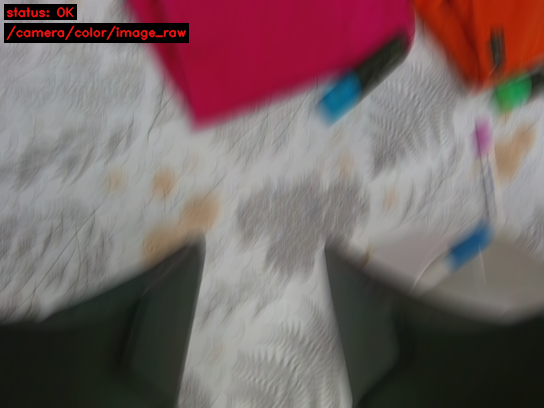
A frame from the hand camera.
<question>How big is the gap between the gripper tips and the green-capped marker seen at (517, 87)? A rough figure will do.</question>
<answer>37 centimeters</answer>
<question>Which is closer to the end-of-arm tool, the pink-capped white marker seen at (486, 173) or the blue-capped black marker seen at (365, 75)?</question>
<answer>The blue-capped black marker</answer>
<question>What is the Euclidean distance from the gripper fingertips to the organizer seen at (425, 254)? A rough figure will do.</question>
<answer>14 centimeters</answer>
